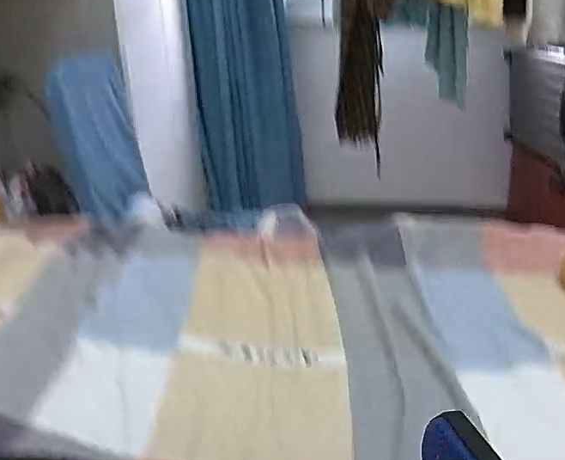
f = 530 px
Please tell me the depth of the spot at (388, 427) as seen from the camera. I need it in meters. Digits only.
0.549
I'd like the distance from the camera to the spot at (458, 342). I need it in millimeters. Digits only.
671
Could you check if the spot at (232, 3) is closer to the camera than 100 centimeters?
No.
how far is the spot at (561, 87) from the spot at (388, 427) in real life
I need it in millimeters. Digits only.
1564
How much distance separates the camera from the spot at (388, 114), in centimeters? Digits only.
222.2
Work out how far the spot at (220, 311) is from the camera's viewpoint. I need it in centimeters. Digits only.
77.5
